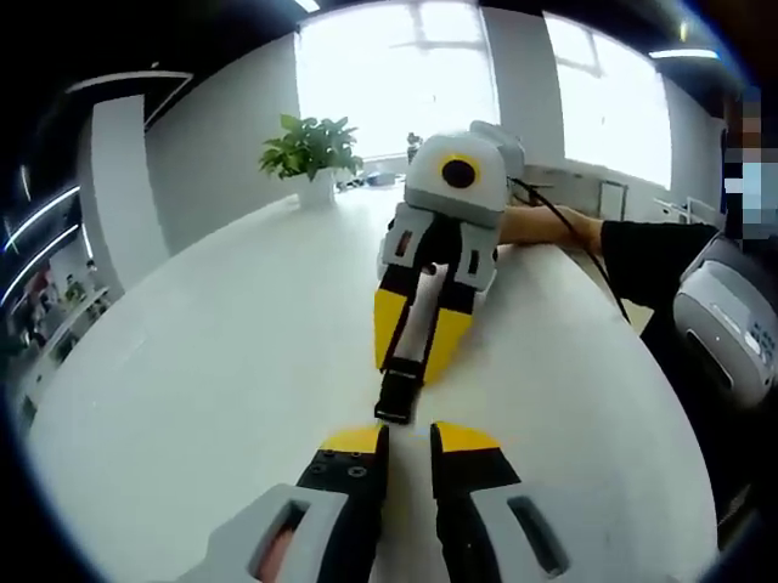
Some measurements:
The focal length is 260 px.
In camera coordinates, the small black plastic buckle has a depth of 138 millimetres.
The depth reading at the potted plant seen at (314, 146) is 710 millimetres.
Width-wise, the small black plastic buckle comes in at 19 millimetres.
